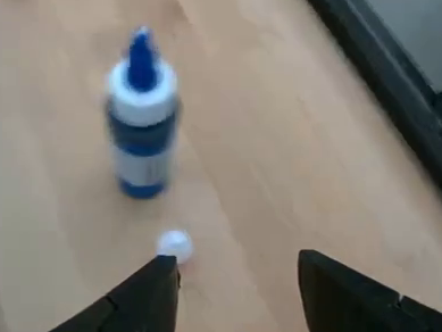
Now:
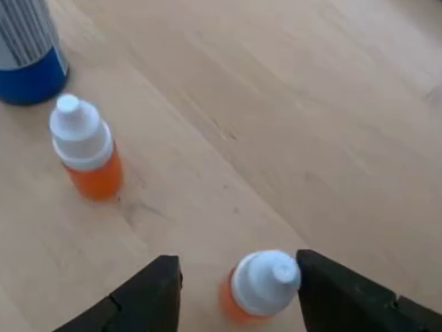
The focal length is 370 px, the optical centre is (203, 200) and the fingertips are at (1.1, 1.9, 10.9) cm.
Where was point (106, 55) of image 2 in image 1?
[195, 169]
